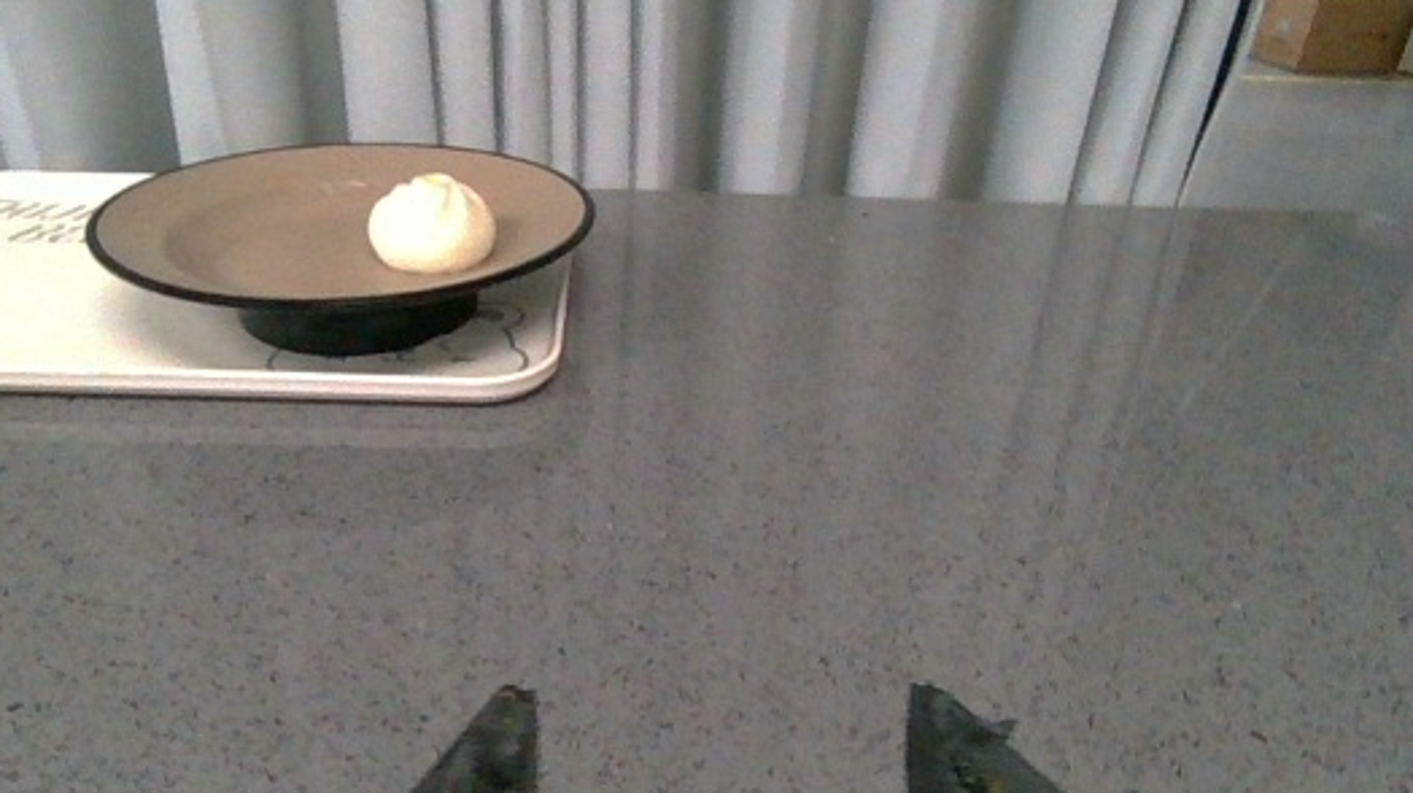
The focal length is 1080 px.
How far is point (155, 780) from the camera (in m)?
0.265
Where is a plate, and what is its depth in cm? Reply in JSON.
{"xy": [249, 233], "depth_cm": 52.4}
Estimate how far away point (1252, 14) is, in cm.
63.3
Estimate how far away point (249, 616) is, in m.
0.322
